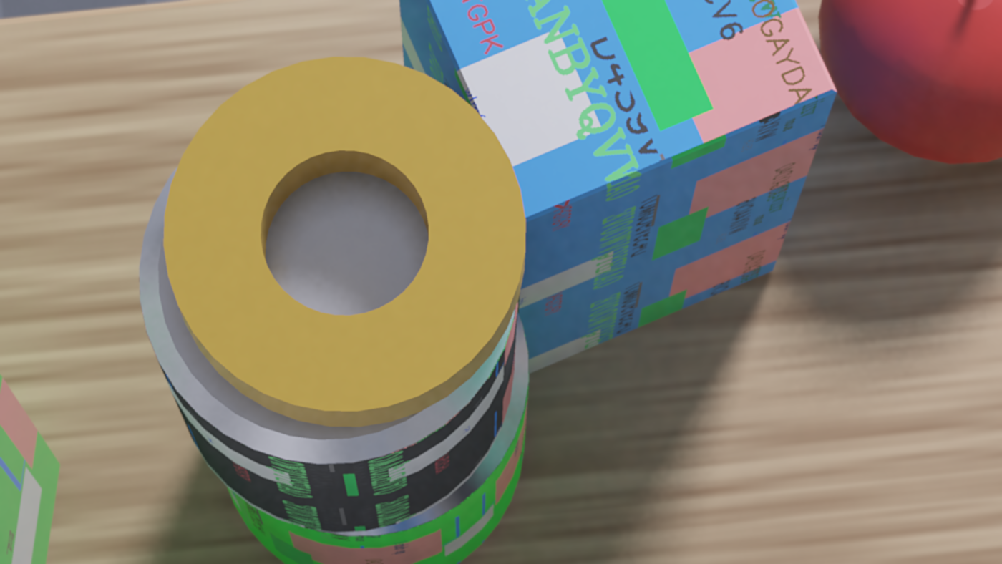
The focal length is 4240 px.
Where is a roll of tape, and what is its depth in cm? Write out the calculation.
Position in the image: (302, 147)
Opposite edges: (344, 56), (344, 426)
Apparent size = 426 - 56 = 370 px
Physical size ≈ 7.1 cm
Distance = focal length · physical size / apparent size = 4240 · 7.1 / 370 = 81.4 cm
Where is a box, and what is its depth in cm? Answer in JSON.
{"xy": [634, 144], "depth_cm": 85.7}
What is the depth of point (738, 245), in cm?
99.0
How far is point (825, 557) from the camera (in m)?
1.034
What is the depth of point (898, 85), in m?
1.003
